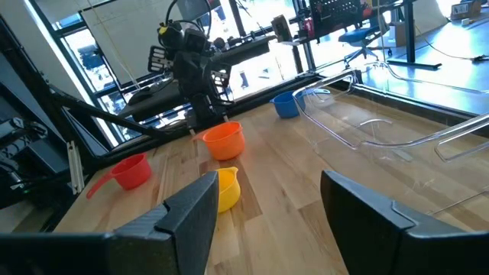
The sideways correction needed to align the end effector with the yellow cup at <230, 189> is 4 centimetres to the left.
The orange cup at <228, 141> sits 40 centimetres from the gripper's fingertips.
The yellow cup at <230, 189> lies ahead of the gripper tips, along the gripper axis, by 22 centimetres.
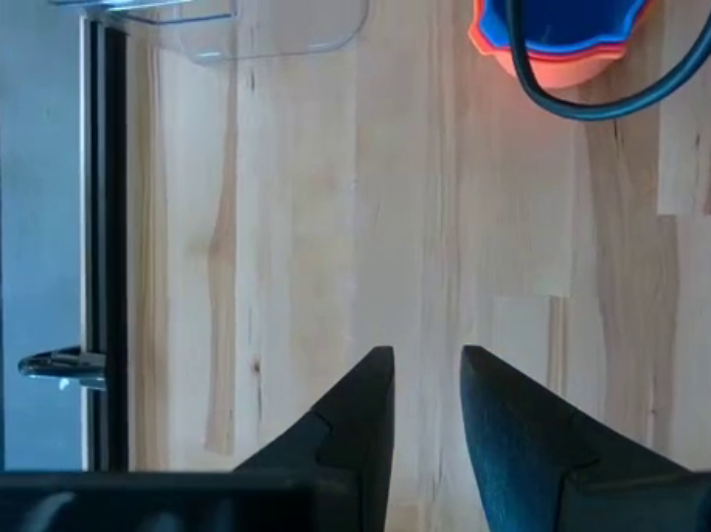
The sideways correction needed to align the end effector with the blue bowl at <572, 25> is 8 centimetres to the right.
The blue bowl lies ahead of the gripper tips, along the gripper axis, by 17 centimetres.
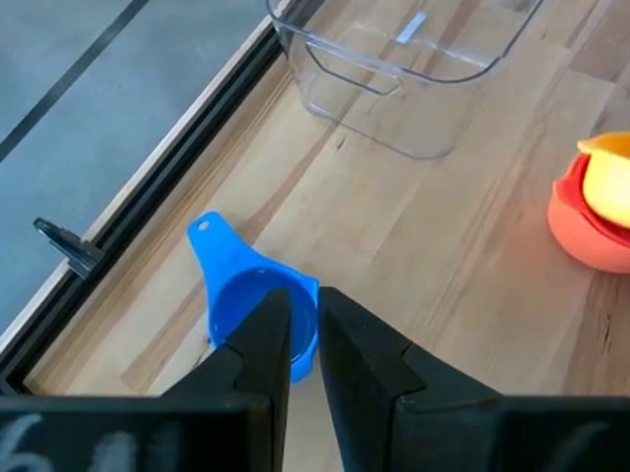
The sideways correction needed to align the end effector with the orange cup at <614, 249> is 20 centimetres to the right.
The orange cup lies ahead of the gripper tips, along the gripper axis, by 15 centimetres.
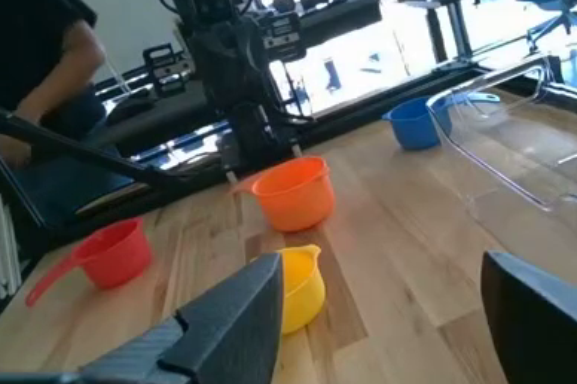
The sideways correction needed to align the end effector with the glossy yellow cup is 4 centimetres to the left.
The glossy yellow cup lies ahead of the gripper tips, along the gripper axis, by 22 centimetres.
